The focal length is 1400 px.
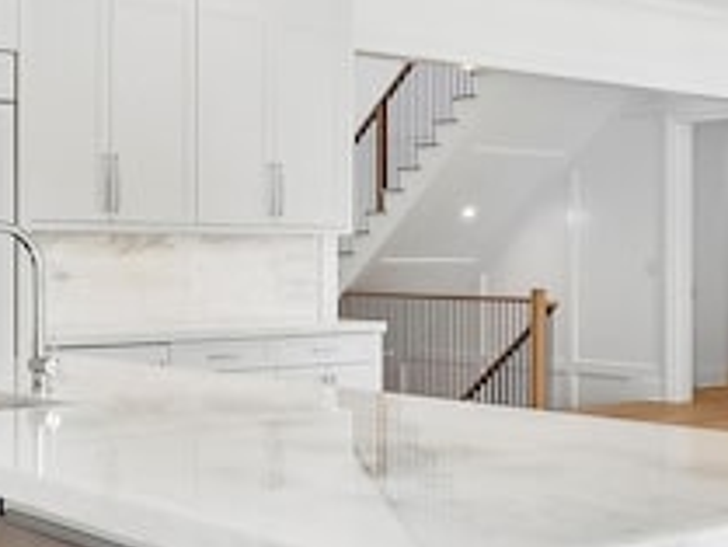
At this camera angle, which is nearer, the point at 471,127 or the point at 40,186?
the point at 40,186

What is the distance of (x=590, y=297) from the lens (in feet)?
37.2

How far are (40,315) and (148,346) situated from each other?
2526 mm

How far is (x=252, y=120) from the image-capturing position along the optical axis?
251 inches

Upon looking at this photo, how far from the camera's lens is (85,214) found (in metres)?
5.88

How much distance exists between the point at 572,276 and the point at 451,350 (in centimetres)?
132

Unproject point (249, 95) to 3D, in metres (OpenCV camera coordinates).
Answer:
(-0.49, -0.79, 6.35)

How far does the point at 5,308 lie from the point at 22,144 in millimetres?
648

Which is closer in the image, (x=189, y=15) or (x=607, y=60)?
(x=189, y=15)

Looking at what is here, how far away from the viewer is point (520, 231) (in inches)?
464

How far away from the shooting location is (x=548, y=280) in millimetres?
11647

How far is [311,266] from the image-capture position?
6.89m

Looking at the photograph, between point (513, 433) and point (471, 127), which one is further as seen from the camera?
point (471, 127)

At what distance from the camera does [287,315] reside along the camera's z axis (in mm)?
6819

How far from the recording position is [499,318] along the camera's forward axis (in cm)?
1068

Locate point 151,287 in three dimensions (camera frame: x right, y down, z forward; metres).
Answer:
(-0.94, 0.06, 6.52)

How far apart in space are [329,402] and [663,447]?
930 mm

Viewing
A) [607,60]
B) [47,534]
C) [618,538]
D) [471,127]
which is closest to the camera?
[618,538]

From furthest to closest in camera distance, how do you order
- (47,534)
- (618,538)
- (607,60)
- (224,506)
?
(607,60)
(47,534)
(224,506)
(618,538)

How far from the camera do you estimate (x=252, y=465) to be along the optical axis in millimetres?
2008

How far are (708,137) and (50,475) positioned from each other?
454 inches

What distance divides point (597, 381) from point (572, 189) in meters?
1.59

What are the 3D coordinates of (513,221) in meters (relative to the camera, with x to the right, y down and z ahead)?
(1.27, -0.44, 11.69)
